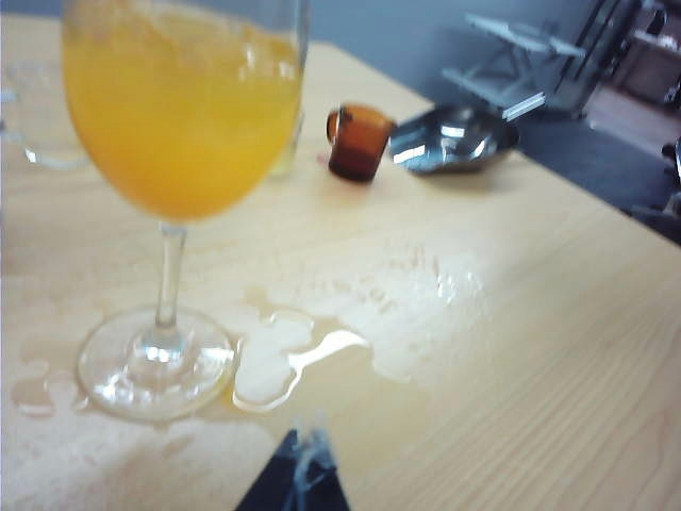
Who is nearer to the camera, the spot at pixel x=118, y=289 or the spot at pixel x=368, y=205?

The spot at pixel x=118, y=289.

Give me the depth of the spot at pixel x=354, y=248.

38.7 centimeters.

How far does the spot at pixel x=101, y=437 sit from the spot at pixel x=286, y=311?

About 12.5 centimeters, straight-line.

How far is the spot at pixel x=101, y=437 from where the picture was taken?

21.1 centimeters.

